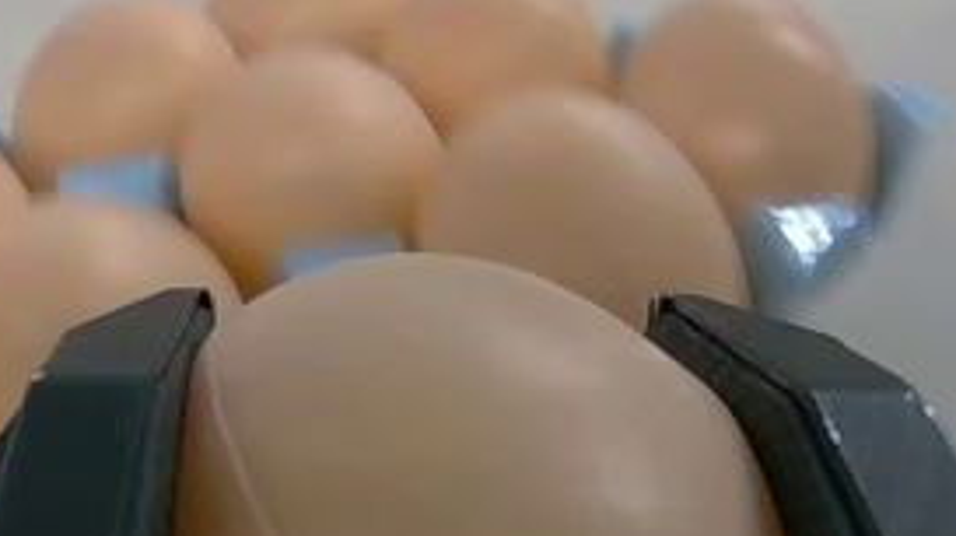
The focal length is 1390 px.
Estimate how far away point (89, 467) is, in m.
0.073
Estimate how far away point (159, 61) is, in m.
0.212
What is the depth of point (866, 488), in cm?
7.1
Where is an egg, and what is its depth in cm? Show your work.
Pixel: (740, 75)
Edge pixels: (674, 10), (848, 197)
Apparent size = sqrt((848 - 674)^2 + (197 - 10)^2) = 255 px
Physical size ≈ 3.8 cm
Depth = focal length * physical size / apparent size = 1390 * 3.8 / 255 = 20.7 cm
